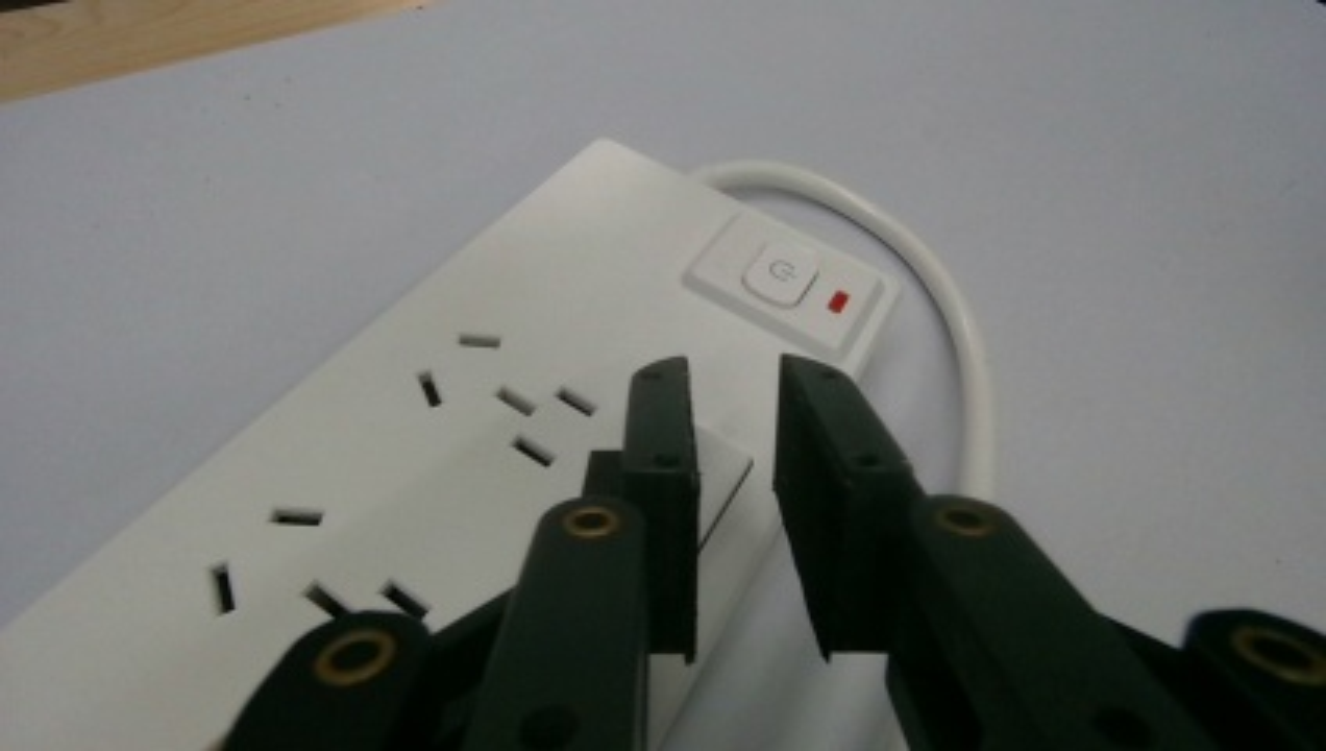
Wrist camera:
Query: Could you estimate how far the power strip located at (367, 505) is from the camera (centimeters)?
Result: It's 11 centimeters away.
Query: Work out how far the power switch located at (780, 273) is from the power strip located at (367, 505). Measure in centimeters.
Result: About 9 centimeters.
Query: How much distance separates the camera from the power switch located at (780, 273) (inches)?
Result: It's roughly 6 inches from the lens.
